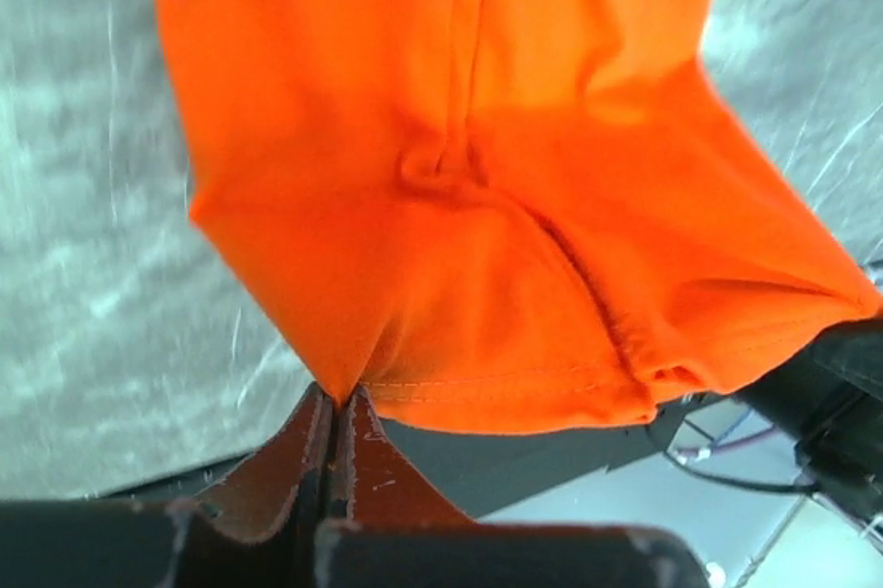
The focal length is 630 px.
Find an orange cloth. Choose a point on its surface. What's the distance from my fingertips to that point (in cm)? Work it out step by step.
Where the fingertips would meet: pixel (342, 397), depth ≈ 14.9 cm
Orange cloth: pixel (482, 185), depth ≈ 23.6 cm
Ahead = object depth − fingertip depth = 23.6 − 14.9 = 8.7 cm
Right of the fingertips ≈ 4.9 cm
Down from the fingertips ≈ -6.9 cm
Straight-line distance = √(ahead² + right² + down²) = √(8.7² + 4.9² + (-6.9)²) = 12.1 cm
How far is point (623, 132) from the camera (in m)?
0.25
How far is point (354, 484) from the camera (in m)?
0.09
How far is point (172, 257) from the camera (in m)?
0.22
